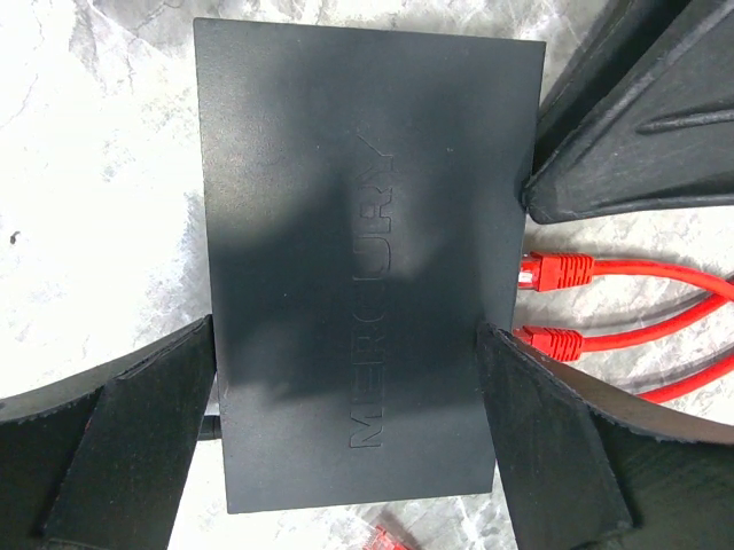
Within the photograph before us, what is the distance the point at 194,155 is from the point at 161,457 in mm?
94

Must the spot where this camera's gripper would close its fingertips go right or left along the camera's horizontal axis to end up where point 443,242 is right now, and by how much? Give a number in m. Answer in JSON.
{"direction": "right", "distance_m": 0.030}

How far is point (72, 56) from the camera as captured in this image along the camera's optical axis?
136mm

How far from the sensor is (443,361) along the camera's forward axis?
15.1cm

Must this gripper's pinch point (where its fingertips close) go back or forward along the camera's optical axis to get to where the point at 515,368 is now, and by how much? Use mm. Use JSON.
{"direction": "back", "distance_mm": 39}

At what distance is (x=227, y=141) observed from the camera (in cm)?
12.4

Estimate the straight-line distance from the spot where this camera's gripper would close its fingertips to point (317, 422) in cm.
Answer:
3.3

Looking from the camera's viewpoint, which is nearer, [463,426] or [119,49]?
[119,49]

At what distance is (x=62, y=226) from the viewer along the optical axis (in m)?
0.149

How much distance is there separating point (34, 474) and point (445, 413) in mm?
120

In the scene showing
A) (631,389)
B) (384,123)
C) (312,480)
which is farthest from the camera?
(631,389)

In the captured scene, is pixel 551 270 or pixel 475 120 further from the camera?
pixel 551 270

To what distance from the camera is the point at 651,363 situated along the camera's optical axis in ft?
0.648

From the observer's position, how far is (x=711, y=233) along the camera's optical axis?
18.4 cm

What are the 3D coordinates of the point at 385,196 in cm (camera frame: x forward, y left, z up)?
(13.4, -0.6, 2.4)

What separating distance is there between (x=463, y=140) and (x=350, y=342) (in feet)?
0.234

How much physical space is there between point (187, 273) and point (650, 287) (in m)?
0.185

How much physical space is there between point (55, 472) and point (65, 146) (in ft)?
0.368

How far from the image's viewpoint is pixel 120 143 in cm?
14.4

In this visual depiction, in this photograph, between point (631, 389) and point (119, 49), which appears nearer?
point (119, 49)

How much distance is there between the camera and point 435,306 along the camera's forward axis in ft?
0.478

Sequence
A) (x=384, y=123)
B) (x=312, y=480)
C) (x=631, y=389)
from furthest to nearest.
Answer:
(x=631, y=389), (x=312, y=480), (x=384, y=123)

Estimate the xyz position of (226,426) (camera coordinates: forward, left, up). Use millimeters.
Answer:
(148, 46, -49)

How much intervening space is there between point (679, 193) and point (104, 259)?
0.182m

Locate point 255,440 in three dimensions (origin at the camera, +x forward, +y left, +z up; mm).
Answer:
(150, 37, -55)

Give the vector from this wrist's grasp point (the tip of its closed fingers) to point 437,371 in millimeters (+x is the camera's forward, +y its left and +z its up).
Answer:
(3, -30, -14)

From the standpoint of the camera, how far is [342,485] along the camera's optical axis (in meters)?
0.160
